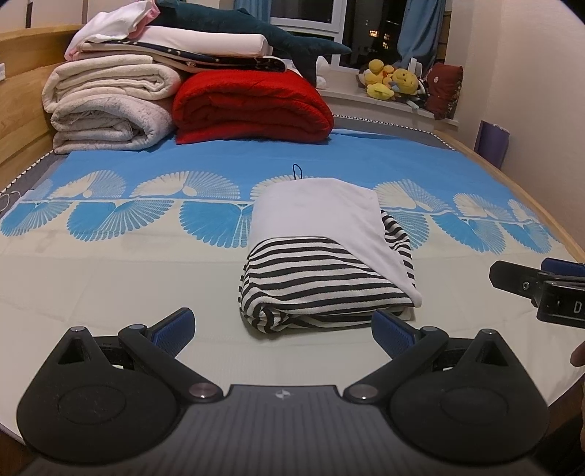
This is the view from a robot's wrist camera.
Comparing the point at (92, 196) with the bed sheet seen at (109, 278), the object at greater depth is the point at (92, 196).
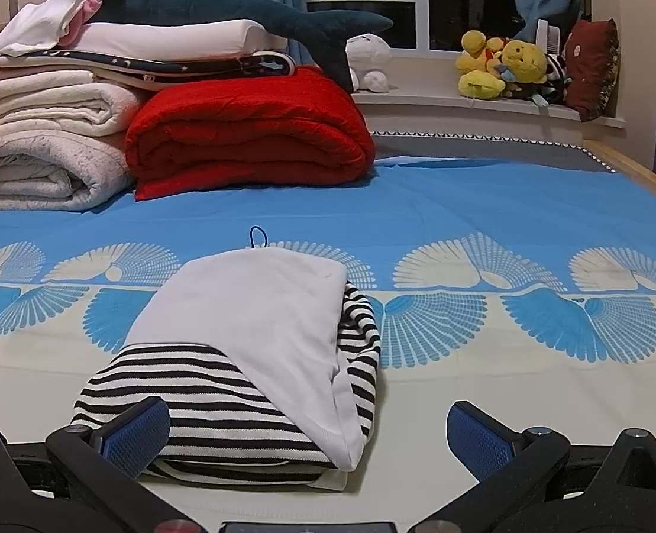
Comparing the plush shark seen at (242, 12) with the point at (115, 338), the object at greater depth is the plush shark seen at (242, 12).
